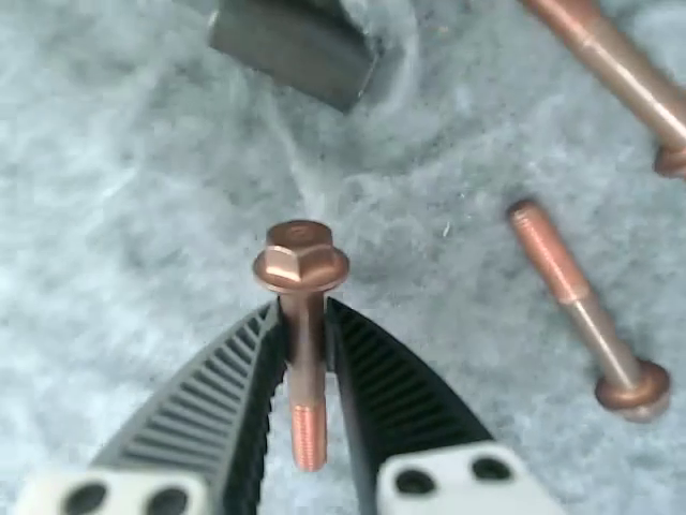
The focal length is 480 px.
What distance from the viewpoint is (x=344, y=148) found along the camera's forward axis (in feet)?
0.415

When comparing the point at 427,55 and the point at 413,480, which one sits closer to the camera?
the point at 413,480

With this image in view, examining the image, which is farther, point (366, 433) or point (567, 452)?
point (567, 452)

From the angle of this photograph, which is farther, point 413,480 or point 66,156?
point 66,156

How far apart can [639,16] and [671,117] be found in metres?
0.024

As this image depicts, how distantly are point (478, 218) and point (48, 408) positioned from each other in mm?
150

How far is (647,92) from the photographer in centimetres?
11.2

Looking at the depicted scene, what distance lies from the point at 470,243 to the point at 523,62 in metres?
0.047

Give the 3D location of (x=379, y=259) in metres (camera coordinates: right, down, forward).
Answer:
(0.011, -0.001, 0.135)

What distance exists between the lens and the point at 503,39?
0.379ft

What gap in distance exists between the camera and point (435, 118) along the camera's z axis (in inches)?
4.83

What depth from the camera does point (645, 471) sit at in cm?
16.3

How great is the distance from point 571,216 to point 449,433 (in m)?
0.075

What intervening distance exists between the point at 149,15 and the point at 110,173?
41mm

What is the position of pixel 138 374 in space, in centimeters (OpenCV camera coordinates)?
(-6.5, 3.6, 15.5)

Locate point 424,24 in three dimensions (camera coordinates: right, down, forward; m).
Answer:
(0.020, -0.056, 0.115)

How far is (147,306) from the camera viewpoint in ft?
0.478

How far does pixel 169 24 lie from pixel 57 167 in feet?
0.163

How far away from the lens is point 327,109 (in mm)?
123

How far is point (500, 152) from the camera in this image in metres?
0.126

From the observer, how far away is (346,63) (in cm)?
11.4
